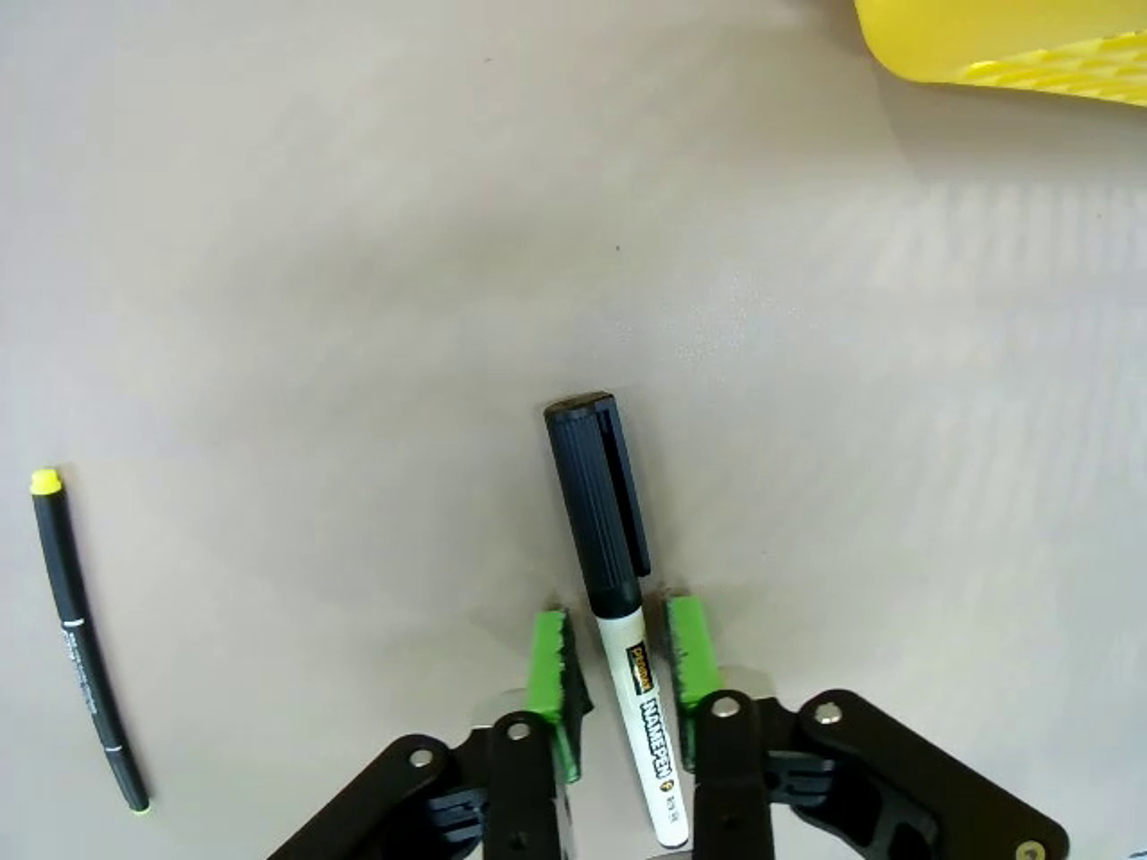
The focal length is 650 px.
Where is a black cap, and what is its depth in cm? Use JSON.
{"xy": [583, 425], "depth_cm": 13.8}
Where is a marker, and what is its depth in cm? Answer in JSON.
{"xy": [49, 500], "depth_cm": 14.8}
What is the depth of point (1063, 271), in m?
0.14
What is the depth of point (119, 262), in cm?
13.9
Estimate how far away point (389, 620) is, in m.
0.16
